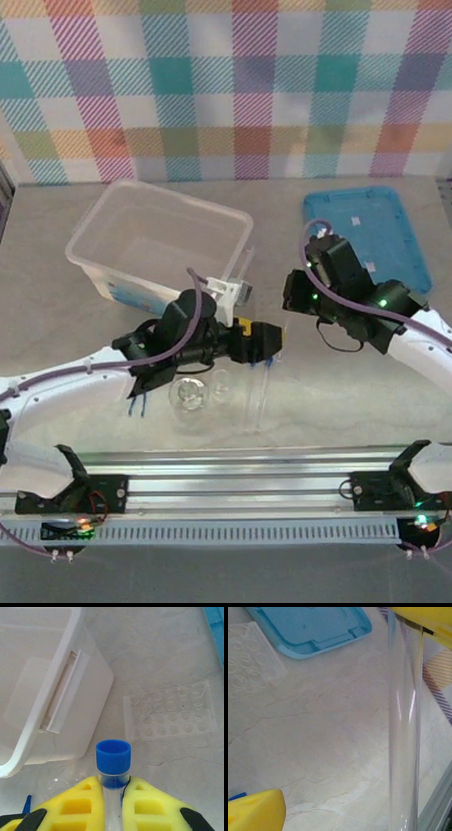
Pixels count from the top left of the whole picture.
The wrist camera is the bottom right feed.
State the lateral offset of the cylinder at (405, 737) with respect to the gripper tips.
1.6 cm right
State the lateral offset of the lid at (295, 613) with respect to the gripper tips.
11.5 cm left
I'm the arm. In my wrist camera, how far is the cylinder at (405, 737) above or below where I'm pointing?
1.8 cm up
